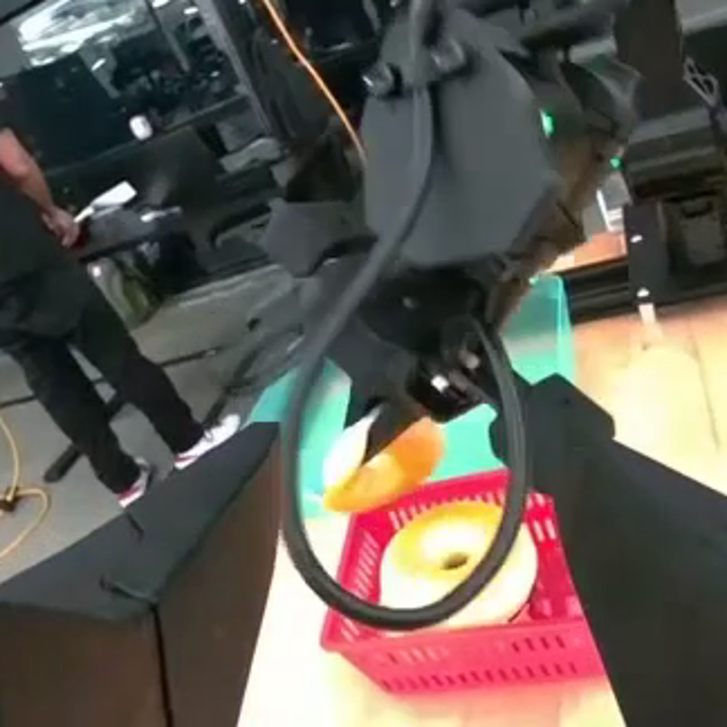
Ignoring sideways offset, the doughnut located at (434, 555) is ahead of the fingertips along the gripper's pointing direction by 9.2 inches.
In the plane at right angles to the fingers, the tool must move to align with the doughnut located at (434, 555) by 1.4 inches to the right and 7.7 inches down.
